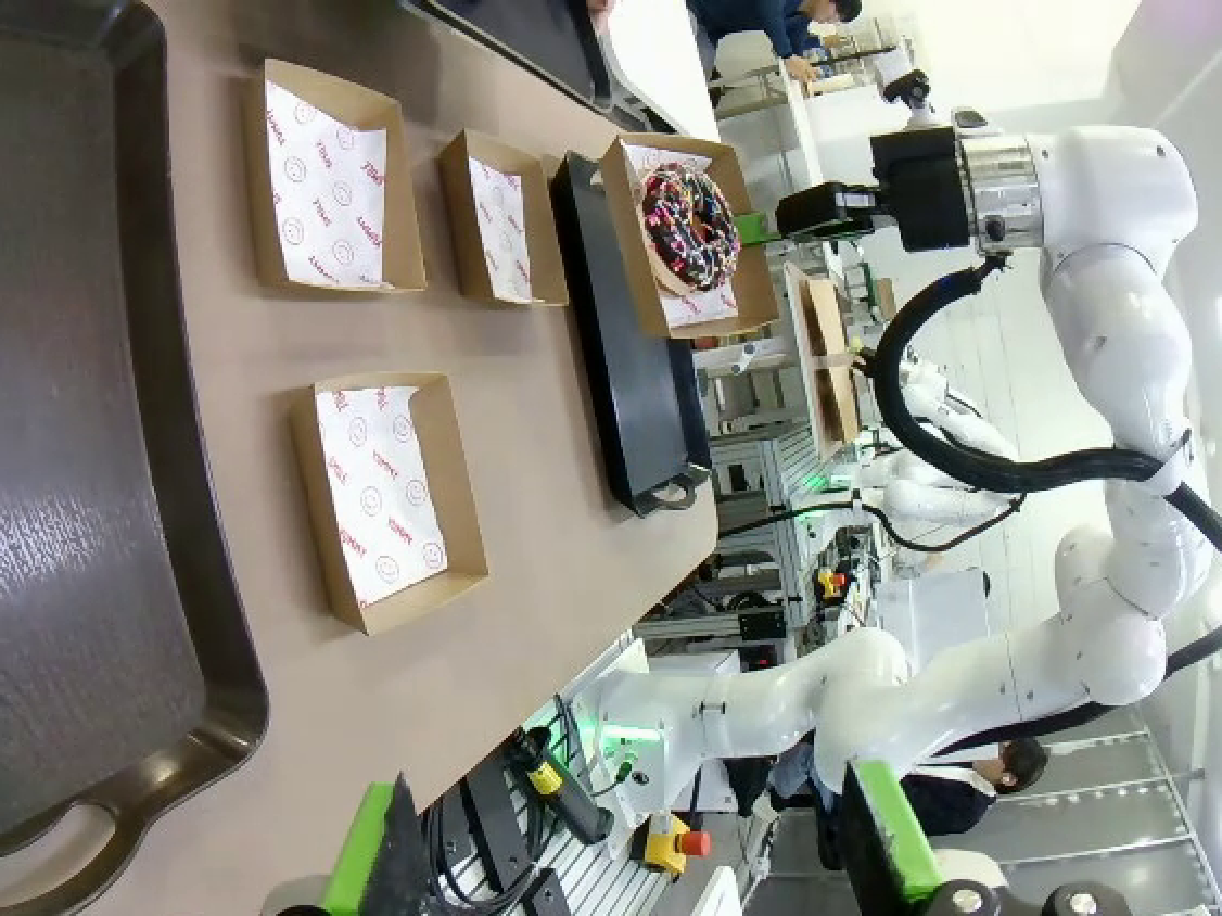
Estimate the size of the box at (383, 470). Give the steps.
True span: about 15.6 cm
Opposite edges: (364, 374), (414, 617)
Span in pixels = sqrt((414 - 364)^2 + (617 - 374)^2) = 248 px
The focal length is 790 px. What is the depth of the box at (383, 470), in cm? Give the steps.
Depth = focal length * true span / span in pixels = 790 * 15.6 / 248 = 49.7 cm
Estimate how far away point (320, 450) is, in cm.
40.7
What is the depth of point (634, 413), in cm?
86.1
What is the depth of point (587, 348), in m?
0.764
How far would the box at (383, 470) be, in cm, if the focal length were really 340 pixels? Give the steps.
Depth = focal length * true span / span in pixels = 340 * 15.6 / 248 = 21.4 cm
